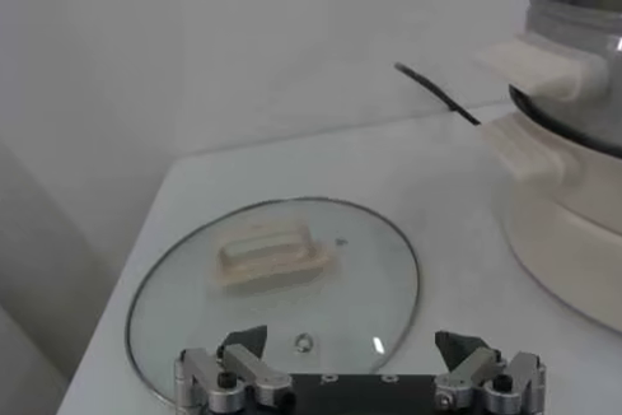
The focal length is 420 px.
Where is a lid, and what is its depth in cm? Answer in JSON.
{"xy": [275, 287], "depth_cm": 39.7}
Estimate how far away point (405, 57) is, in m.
0.604
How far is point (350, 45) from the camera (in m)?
0.585
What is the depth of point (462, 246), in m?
0.415
